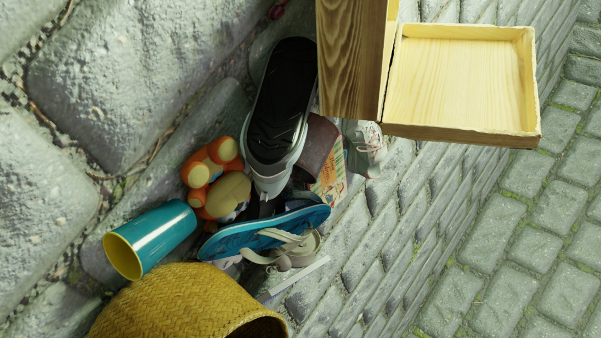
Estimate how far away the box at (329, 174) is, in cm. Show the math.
Edges: (341, 136), (306, 188)
True span across the line of sight ≈ 13.3 cm
Span in the image = √((341 - 306)² + (188 - 136)²) = 63 px
Focal length ≈ 500 px
Distance from the camera = focal length × true span / span in the image = 500 × 13.3 / 63 = 105.6 cm
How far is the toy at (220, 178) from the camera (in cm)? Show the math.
Edges: (199, 148), (236, 217)
True span across the line of sight ≈ 12.1 cm
Span in the image = √((236 - 199)² + (217 - 148)²) = 78 px
Distance from the camera = focal length × true span / span in the image = 500 × 12.1 / 78 = 77.6 cm
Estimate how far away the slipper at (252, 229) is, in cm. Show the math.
Edges: (199, 249), (329, 215)
True span across the line of sight ≈ 23.0 cm
Span in the image = √((329 - 199)² + (249 - 215)²) = 134 px
Distance from the camera = focal length × true span / span in the image = 500 × 23.0 / 134 = 85.8 cm
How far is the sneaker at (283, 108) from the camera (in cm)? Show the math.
Edges: (312, 40), (260, 199)
True span across the line of sight ≈ 27.1 cm
Span in the image = √((312 - 260)² + (199 - 40)²) = 167 px
Distance from the camera = focal length × true span / span in the image = 500 × 27.1 / 167 = 81.1 cm
